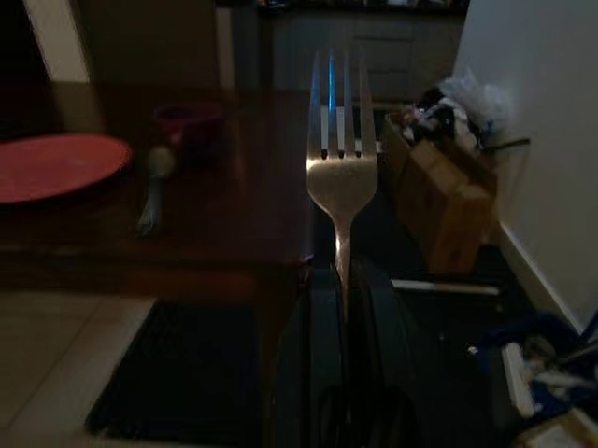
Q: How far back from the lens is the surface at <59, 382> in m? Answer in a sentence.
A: The distance from the camera to the surface at <59, 382> is 0.943 m.
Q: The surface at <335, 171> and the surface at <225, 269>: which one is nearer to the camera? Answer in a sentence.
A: Of the surface at <335, 171> and the surface at <225, 269>, the camera is closer to the surface at <335, 171>.
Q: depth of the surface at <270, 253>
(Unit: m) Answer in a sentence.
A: The distance from the camera to the surface at <270, 253> is 0.358 m.
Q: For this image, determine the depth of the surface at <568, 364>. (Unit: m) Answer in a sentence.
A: Relative to the camera, the surface at <568, 364> sits at a depth of 0.966 m.
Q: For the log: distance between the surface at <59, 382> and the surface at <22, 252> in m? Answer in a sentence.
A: The surface at <59, 382> and the surface at <22, 252> are 0.778 m apart.
